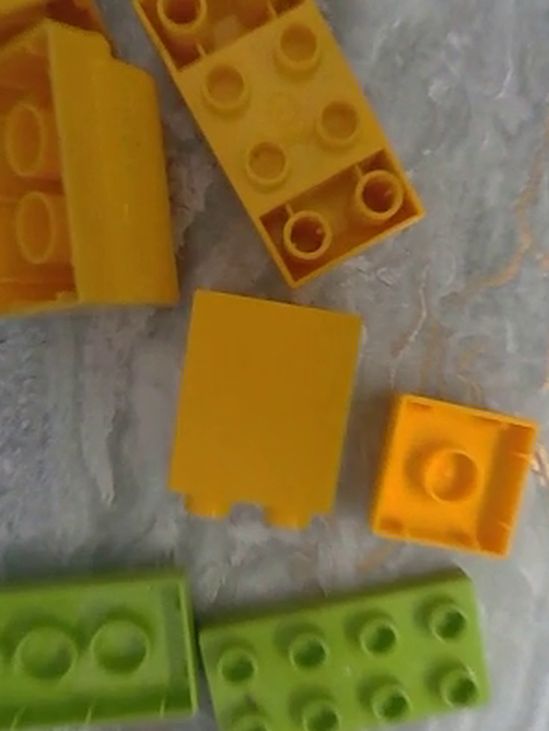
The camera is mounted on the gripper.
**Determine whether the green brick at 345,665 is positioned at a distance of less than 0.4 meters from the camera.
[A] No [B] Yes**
[B] Yes

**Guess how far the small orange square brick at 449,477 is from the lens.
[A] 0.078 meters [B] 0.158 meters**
[B] 0.158 meters

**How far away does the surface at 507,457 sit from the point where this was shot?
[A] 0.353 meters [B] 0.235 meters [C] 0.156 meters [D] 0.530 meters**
[C] 0.156 meters

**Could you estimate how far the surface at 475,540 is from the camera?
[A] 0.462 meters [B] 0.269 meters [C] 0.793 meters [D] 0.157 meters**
[D] 0.157 meters

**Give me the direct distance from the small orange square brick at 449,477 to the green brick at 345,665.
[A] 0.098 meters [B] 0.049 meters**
[B] 0.049 meters

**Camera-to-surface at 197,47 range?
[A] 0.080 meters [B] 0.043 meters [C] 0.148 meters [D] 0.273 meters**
[C] 0.148 meters

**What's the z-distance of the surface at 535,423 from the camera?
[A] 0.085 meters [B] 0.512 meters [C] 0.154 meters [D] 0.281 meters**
[C] 0.154 meters

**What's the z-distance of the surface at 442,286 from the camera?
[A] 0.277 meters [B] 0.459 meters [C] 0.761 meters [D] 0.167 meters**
[D] 0.167 meters

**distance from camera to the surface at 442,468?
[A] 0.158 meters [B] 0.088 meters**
[A] 0.158 meters

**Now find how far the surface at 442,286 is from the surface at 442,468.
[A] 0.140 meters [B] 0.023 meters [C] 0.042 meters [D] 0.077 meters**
[C] 0.042 meters

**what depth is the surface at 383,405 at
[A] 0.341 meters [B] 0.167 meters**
[B] 0.167 meters

